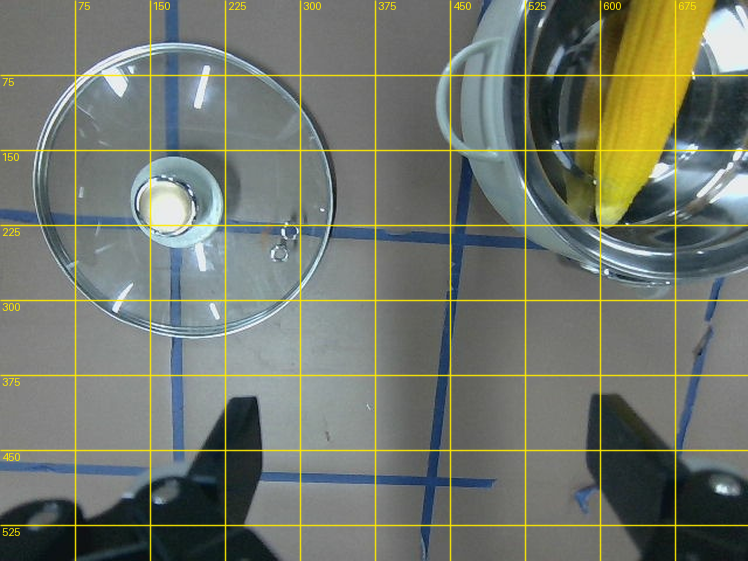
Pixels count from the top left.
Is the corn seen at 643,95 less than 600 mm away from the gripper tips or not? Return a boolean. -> True
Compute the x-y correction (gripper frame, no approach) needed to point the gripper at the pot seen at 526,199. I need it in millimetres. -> Right: 70 mm and up: 50 mm.
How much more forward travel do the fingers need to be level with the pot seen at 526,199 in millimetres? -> 184 mm.
